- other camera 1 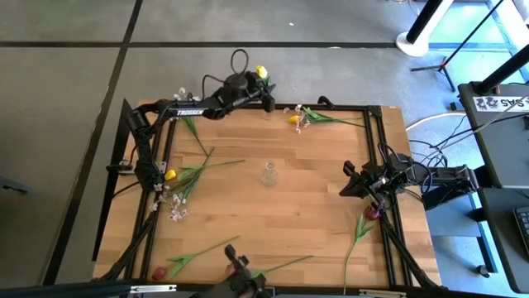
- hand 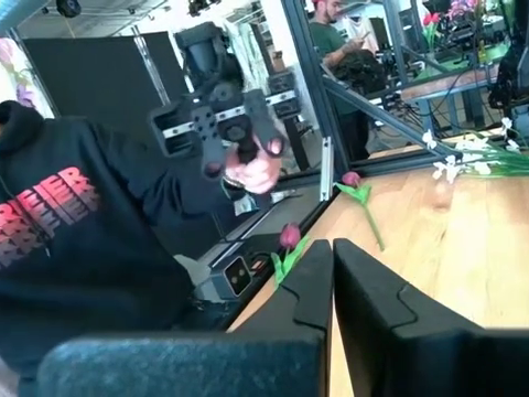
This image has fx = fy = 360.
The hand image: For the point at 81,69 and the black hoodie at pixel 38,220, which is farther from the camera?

point at 81,69

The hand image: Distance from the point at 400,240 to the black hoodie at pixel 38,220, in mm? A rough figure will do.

475

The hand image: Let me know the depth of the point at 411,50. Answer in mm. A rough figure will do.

2232

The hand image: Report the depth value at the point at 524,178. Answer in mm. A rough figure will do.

520

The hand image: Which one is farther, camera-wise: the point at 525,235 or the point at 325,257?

point at 525,235

